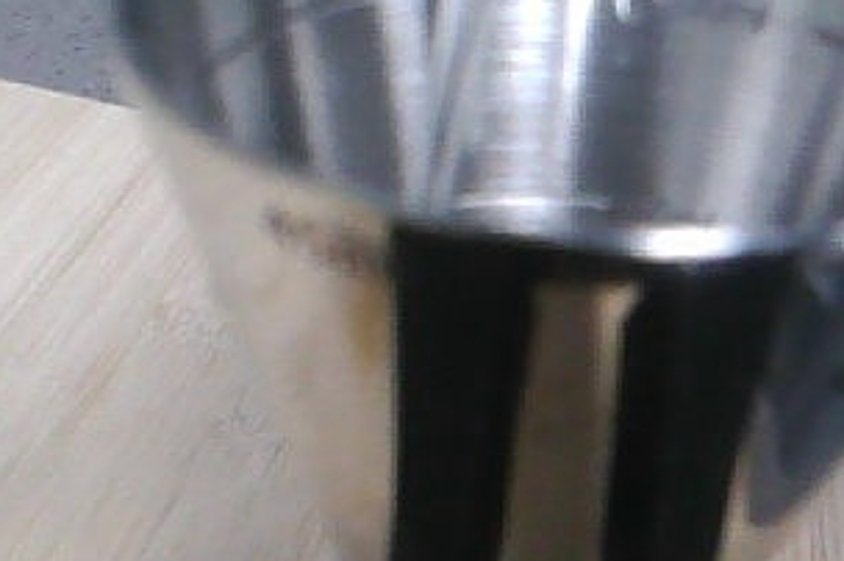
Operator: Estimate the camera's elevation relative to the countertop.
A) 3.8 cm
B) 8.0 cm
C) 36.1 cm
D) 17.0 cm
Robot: D)
